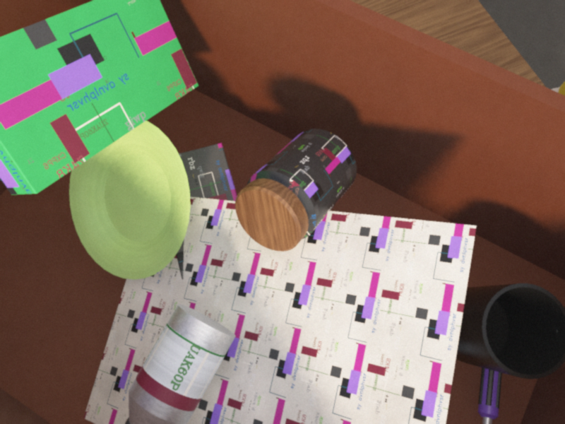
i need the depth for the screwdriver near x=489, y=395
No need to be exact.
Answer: 45 cm
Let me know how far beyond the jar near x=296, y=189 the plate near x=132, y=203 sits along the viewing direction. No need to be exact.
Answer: 11 cm
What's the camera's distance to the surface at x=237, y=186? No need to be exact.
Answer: 55 cm
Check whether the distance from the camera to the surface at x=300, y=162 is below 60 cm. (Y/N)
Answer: Y
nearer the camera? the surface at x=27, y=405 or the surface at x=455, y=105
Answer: The surface at x=455, y=105
